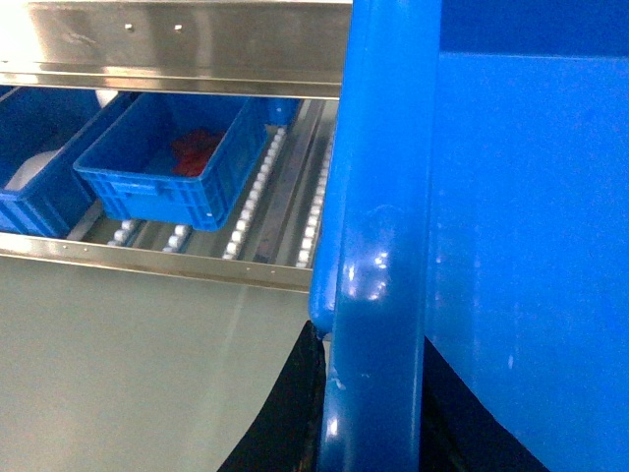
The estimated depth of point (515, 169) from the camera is 243 mm.
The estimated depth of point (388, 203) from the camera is 70 mm.
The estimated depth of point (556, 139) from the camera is 245 mm.
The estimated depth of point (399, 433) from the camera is 62 mm.
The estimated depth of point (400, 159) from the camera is 72 mm.
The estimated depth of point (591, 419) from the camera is 195 mm.
